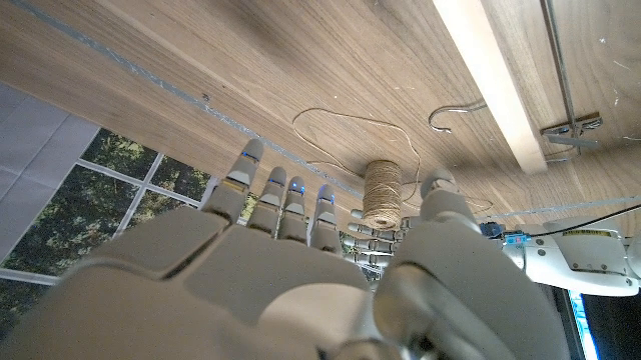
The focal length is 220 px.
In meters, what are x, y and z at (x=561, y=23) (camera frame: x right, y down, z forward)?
(0.210, -0.135, 0.198)

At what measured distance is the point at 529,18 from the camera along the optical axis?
19.8cm

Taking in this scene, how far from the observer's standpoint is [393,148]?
38.2 centimetres

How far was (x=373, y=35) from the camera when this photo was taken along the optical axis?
0.23m

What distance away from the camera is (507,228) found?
1.928ft

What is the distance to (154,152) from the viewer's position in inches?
21.08

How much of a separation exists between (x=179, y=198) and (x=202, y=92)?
1.006 feet

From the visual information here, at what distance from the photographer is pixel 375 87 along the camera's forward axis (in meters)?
0.28

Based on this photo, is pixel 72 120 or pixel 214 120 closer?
pixel 214 120

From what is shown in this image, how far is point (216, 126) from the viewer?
1.337ft

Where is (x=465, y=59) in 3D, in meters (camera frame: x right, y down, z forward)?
(0.139, -0.117, 0.220)

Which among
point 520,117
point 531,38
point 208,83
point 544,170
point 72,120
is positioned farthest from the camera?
point 72,120

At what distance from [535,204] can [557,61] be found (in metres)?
0.35

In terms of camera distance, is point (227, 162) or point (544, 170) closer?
point (544, 170)

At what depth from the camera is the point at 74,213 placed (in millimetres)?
427

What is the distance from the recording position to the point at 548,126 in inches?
11.52

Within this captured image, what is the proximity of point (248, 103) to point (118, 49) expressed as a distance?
0.17 meters

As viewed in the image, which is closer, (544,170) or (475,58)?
(475,58)

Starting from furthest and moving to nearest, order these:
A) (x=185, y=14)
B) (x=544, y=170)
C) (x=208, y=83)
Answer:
(x=544, y=170) → (x=208, y=83) → (x=185, y=14)

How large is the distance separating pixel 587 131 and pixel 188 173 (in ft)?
2.43

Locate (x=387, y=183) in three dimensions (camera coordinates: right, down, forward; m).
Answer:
(0.110, -0.007, 0.391)

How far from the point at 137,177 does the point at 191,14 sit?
0.41 metres

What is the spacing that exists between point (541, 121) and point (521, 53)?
114mm
